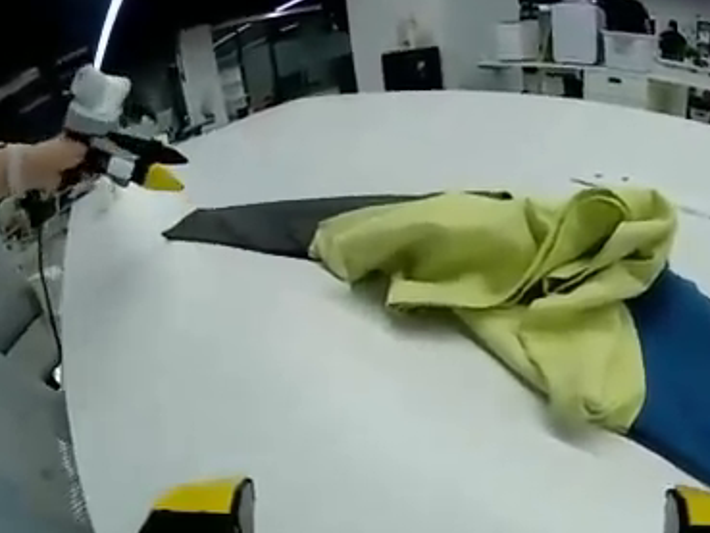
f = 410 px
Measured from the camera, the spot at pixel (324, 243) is 0.337 m away.
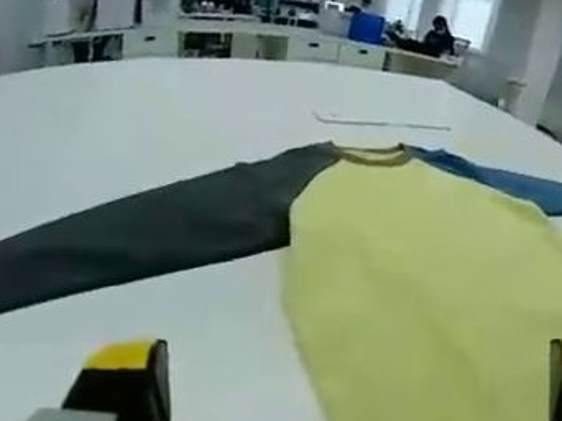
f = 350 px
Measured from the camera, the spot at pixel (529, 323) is 0.215 m away.
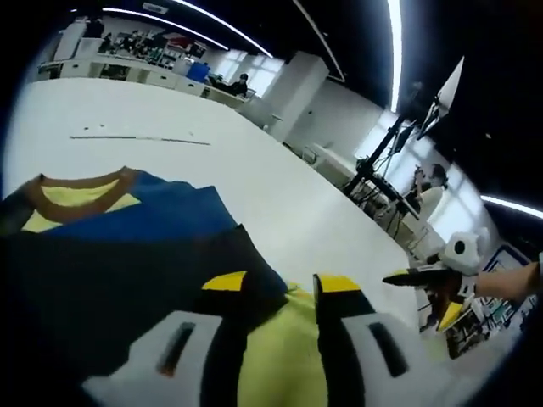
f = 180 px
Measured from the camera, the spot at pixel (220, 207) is 0.191 m away.
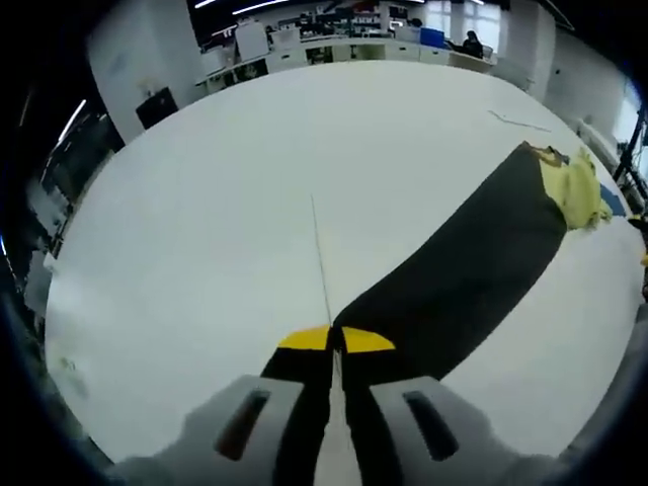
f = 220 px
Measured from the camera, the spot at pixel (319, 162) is 0.288 m away.
